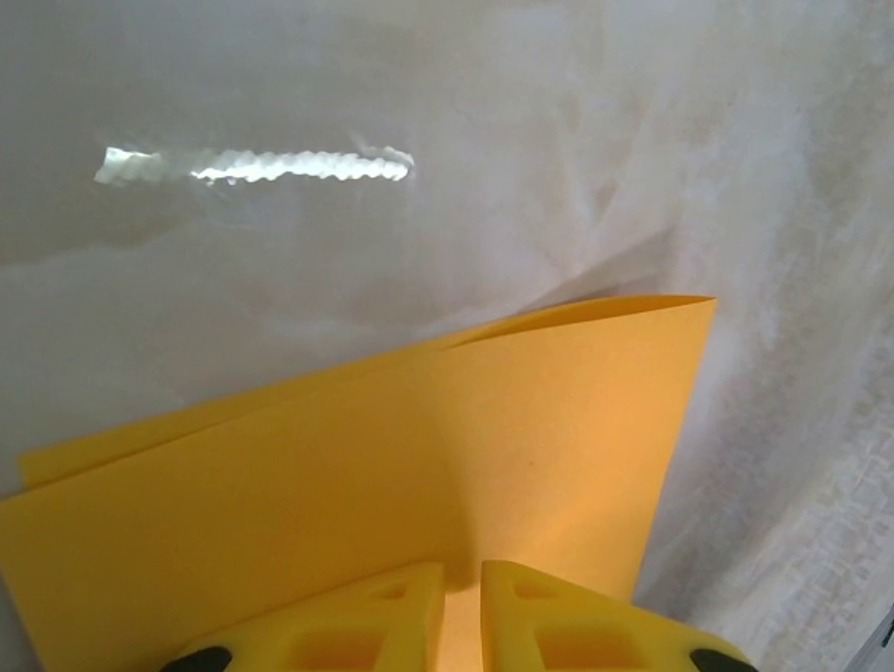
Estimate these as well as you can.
Input: where's the sheet at pixel (434, 440) from the tool tip, lateral vertical and depth
Answer in centimeters.
Output: left: 0.3, up: 2.8 and back: 0.2
